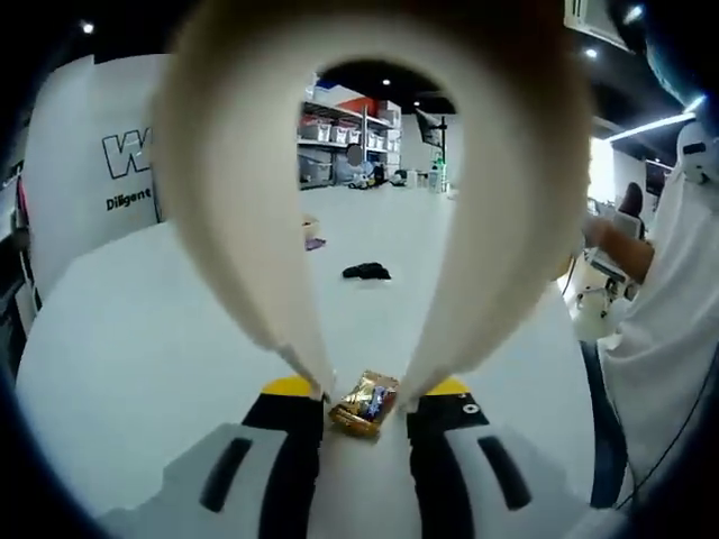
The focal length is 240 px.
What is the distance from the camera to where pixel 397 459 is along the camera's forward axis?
89mm

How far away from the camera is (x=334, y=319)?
202 mm

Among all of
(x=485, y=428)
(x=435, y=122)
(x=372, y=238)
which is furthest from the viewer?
(x=435, y=122)

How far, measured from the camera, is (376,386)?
0.394ft

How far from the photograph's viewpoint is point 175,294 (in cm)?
22.2

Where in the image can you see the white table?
[146, 337]

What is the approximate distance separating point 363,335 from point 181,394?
148 millimetres

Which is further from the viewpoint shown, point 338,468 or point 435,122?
point 435,122

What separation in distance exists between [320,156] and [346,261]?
3510mm

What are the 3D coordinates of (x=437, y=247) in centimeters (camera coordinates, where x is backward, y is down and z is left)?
(-38.3, -3.7, -12.1)

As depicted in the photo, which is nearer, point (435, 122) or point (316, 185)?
point (435, 122)

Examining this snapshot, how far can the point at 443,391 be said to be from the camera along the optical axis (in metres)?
0.083

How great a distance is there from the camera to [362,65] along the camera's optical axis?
9.477 feet

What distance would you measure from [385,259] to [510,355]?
0.211 m

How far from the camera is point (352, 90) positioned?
11.951ft

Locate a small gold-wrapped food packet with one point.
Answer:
[365, 404]

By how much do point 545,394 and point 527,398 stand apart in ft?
0.055

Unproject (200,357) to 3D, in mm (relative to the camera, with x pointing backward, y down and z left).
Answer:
(-143, 68, 128)

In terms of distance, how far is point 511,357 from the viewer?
15.0 cm
